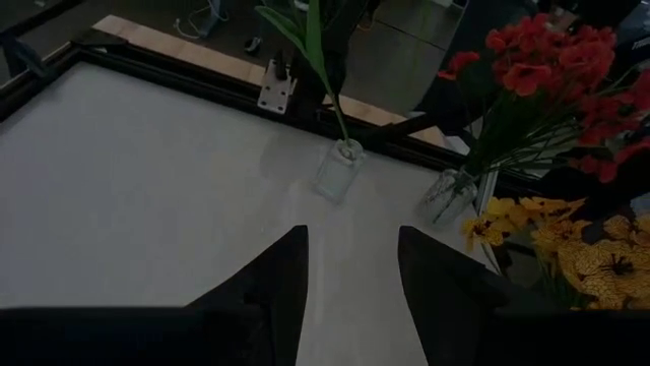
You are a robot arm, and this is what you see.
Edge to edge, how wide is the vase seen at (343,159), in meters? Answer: 0.050 meters
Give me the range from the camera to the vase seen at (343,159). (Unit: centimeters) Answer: 47.9 centimeters
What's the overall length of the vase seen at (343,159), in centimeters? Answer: 9.8 centimeters
